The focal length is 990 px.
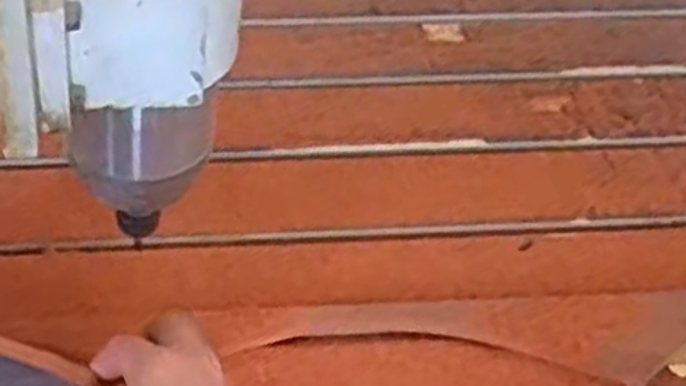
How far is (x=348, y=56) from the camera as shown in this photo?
1.016 meters

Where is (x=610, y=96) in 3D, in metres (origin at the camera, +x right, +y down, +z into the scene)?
(0.253, -0.093, 1.012)

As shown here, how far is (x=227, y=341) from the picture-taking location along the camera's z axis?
0.714 metres

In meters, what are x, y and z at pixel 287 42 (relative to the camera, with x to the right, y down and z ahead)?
(-0.059, -0.155, 1.026)

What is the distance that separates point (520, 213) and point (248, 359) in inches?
11.49

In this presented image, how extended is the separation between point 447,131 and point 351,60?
0.141m

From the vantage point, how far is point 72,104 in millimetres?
529

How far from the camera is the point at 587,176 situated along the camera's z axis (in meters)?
0.919

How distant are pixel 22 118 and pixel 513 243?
1.530 feet

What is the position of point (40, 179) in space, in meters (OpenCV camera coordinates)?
(-0.257, -0.011, 0.810)

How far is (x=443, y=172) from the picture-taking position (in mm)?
900

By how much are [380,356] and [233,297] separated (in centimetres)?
11.6

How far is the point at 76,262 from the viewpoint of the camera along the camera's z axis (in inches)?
29.73

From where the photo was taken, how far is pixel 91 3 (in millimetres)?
493

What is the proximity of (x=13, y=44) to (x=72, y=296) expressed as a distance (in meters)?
0.317

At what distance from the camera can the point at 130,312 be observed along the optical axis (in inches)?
28.02

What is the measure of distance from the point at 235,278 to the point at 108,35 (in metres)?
0.292

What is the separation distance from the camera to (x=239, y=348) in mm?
713
